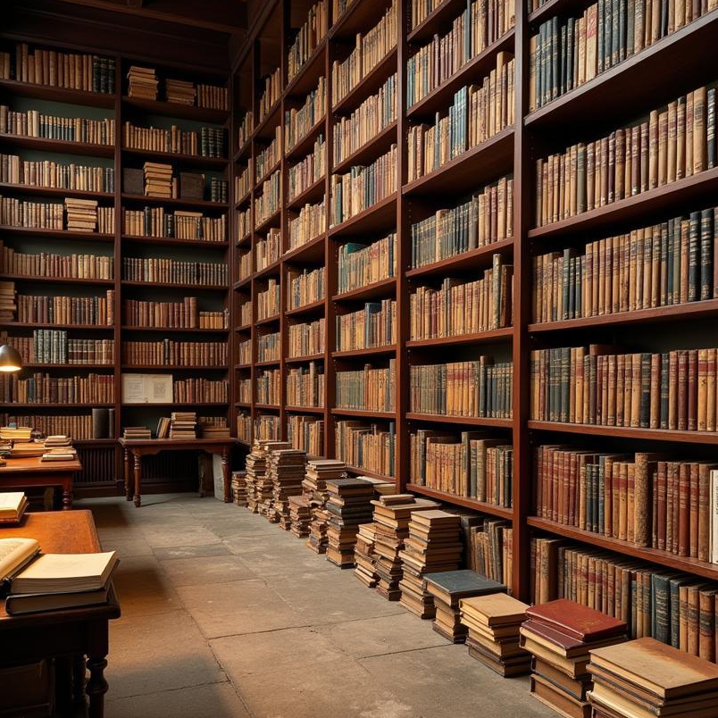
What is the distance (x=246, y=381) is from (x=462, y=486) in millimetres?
4349

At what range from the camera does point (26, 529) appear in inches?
86.2

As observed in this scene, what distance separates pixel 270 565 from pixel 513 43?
3.03m

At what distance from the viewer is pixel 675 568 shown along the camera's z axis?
218 centimetres

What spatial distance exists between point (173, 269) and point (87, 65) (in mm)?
2101

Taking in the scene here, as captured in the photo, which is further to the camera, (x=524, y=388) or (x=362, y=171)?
(x=362, y=171)

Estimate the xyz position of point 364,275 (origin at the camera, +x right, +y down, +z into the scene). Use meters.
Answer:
(0.04, -0.53, 4.48)

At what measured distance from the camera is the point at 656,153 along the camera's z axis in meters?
2.29

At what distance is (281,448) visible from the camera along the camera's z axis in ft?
18.0

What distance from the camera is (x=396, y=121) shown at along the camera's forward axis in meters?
3.97

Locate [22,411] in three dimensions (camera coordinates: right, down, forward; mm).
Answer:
(-3194, 497, 6795)

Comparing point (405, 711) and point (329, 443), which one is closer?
point (405, 711)

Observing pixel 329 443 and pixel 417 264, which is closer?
pixel 417 264

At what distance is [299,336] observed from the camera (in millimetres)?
5608

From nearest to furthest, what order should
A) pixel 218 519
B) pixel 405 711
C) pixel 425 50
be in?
1. pixel 405 711
2. pixel 425 50
3. pixel 218 519

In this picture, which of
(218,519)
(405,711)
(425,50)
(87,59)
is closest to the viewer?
(405,711)

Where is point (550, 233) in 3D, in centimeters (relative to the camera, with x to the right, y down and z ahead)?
(76, -50, 277)

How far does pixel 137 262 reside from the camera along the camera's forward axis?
7.18 meters

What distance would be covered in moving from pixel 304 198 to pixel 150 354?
2.61m

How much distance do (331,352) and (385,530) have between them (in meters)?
1.66

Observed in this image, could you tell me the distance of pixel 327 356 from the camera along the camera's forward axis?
4910 millimetres

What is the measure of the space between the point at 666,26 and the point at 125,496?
6.28 meters

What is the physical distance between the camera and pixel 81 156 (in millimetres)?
7261
